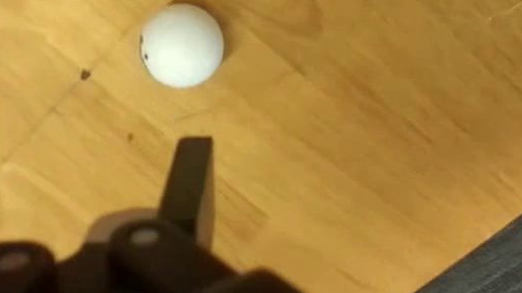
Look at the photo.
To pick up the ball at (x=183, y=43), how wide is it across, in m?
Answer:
It measures about 0.038m.
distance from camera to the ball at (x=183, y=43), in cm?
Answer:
Roughly 33.9cm.
